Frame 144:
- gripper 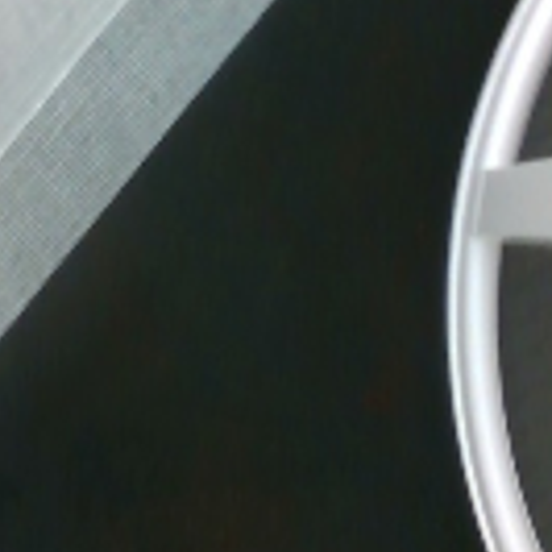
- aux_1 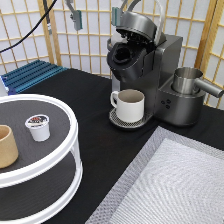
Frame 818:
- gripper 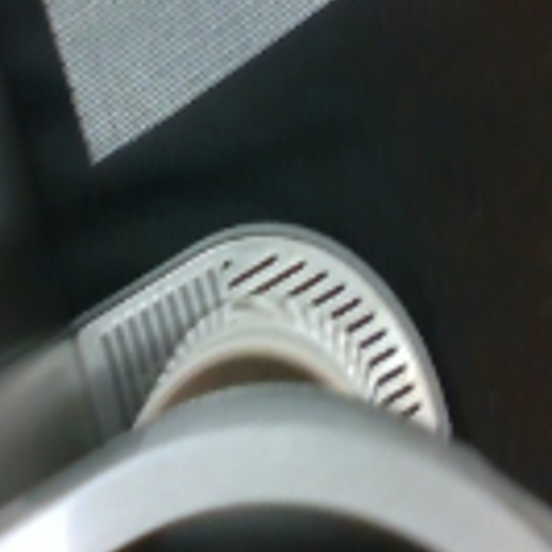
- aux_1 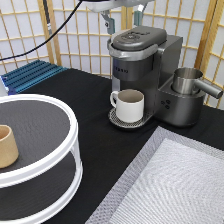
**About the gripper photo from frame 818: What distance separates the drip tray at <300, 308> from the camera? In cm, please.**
around 39.6 cm

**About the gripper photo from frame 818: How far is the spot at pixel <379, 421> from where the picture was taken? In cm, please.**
around 13.6 cm

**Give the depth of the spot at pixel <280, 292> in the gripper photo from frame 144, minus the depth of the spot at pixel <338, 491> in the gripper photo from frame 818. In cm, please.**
33.3 cm

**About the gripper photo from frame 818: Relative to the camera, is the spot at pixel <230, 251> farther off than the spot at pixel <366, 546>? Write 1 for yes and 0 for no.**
1

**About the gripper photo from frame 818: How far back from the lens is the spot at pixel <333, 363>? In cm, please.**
around 35.7 cm

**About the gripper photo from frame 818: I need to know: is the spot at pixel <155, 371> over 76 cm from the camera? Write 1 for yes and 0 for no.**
0

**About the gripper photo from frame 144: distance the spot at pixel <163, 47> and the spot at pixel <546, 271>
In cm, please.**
around 18.2 cm

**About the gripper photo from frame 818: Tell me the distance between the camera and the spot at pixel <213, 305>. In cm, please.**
around 39.9 cm

